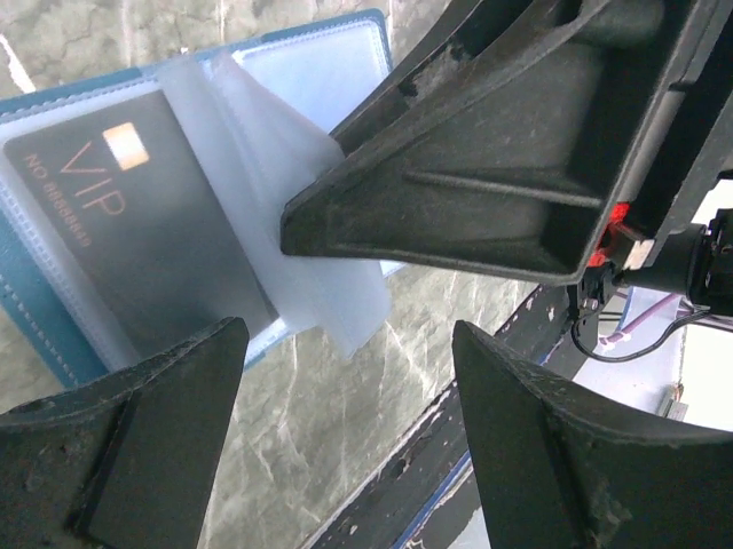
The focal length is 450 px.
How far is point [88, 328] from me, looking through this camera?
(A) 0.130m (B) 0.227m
A
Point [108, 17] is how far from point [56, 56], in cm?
1.8cm
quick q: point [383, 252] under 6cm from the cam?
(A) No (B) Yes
A
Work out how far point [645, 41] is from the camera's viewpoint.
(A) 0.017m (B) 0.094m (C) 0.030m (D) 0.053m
B
